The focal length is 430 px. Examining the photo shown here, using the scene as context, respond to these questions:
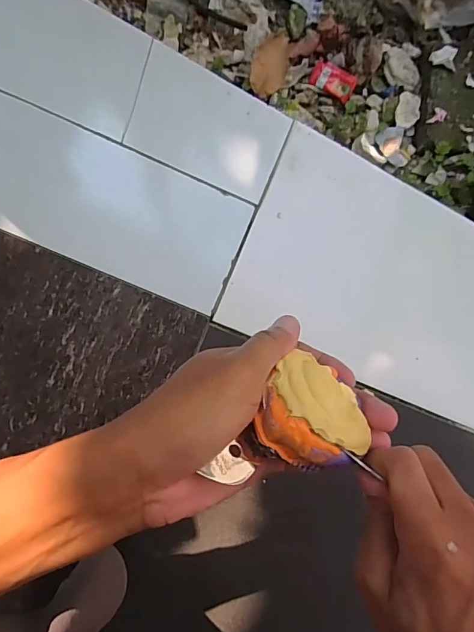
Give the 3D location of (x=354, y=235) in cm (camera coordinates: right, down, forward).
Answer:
(13.4, -9.0, 50.7)

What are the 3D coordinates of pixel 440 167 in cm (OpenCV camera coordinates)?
(29.1, -21.1, 64.6)

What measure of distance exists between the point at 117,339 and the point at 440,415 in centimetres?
38.4

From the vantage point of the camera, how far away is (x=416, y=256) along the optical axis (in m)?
0.510

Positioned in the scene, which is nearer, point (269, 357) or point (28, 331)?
point (269, 357)

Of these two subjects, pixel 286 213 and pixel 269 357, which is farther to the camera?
pixel 286 213

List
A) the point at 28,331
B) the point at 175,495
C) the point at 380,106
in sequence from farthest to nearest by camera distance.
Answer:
the point at 380,106, the point at 28,331, the point at 175,495

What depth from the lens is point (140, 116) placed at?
48.7 cm

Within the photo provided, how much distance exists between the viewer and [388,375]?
508 millimetres

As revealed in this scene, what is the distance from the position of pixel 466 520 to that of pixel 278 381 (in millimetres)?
108

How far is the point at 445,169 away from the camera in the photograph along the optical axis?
25.45 inches

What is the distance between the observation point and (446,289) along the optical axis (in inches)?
20.34

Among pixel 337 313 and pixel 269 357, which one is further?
pixel 337 313

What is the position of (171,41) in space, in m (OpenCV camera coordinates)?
(-0.098, -0.401, 0.661)

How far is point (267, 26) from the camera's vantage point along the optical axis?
65.3 cm

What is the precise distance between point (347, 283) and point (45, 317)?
344mm

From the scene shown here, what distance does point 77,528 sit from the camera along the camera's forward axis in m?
0.187

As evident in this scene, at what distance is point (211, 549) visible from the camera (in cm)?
48.6

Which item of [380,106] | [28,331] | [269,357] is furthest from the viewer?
[380,106]

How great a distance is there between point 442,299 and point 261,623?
0.437m

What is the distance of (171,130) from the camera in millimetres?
493

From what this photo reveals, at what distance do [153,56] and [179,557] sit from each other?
56.1 cm

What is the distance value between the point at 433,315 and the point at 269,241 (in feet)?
0.688
